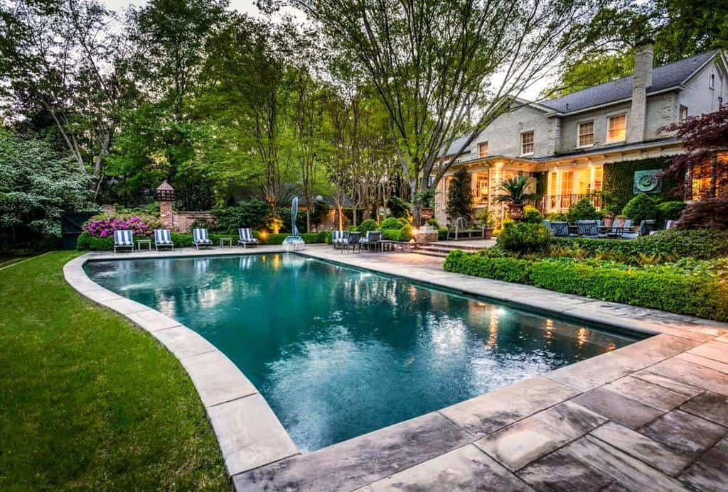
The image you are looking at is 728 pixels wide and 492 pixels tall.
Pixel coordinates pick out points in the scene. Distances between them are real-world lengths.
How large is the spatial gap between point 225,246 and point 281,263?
21.6 feet

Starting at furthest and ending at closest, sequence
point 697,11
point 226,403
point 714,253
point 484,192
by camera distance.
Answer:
point 484,192 > point 714,253 > point 697,11 > point 226,403

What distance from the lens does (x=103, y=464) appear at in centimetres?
205

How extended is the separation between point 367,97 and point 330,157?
4.63m

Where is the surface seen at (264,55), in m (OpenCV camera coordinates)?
(-4.64, -8.85, 16.09)

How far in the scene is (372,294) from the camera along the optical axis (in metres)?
7.70

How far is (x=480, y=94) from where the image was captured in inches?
537

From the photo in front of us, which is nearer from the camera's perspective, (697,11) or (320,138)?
(697,11)

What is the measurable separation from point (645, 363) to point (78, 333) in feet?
21.4

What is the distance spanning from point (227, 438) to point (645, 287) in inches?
258

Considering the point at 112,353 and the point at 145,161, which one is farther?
the point at 145,161

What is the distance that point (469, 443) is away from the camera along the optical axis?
2.25 meters

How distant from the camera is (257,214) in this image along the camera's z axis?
18.9m

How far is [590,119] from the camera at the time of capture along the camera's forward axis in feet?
58.7

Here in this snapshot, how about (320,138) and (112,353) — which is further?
(320,138)

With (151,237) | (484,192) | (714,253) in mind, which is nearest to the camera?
(714,253)

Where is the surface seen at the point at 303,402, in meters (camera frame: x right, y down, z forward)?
(-0.57, 1.48, 3.26)

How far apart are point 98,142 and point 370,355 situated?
2567 cm

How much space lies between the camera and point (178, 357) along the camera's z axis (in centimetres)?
370

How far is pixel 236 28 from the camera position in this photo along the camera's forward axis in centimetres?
1556

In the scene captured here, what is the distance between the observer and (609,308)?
5.68 m

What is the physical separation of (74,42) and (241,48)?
36.1 ft

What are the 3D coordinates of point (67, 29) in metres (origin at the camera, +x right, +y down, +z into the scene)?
(-15.89, -11.61, 18.55)
